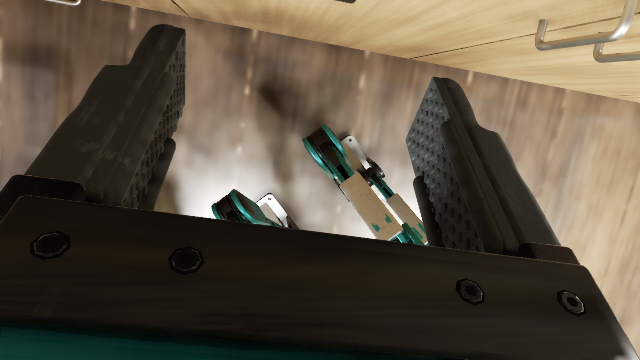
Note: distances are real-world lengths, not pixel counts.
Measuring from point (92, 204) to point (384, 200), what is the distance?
4.034 feet

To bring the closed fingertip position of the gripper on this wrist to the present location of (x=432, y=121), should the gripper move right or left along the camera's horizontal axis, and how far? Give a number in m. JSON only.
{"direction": "right", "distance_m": 0.041}

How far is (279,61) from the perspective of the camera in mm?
1156

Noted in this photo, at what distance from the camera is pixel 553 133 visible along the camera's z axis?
1292 millimetres

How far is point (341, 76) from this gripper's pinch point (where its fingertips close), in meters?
1.065

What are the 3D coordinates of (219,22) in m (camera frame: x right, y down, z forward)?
(-0.244, -0.382, 1.053)

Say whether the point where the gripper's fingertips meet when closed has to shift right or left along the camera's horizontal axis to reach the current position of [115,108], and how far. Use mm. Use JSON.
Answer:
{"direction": "left", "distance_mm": 41}

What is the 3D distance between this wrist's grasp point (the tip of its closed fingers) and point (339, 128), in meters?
1.070

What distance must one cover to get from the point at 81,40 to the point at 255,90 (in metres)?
0.446

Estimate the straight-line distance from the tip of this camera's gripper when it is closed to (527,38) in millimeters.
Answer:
606

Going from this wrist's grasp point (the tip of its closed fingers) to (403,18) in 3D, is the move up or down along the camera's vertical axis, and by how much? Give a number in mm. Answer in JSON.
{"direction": "up", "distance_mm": 210}

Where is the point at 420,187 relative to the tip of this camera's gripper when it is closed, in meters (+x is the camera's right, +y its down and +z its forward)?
(0.037, 0.034, -0.012)

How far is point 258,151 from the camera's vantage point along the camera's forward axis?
1.199m

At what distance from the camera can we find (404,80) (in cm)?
120.6

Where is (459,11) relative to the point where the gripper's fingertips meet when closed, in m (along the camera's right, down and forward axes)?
(0.181, -0.182, 0.398)

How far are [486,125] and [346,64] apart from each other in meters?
0.449

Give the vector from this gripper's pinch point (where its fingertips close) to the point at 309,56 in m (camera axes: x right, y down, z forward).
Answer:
(-0.024, -0.300, 1.012)

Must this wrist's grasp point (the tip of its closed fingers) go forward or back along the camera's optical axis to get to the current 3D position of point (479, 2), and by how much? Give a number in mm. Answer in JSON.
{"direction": "forward", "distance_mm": 342}

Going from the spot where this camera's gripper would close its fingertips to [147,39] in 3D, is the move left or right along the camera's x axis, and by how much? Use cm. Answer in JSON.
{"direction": "left", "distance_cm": 4.5}

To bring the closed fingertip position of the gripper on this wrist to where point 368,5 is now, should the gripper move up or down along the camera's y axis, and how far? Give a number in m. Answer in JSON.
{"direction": "up", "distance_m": 0.211}
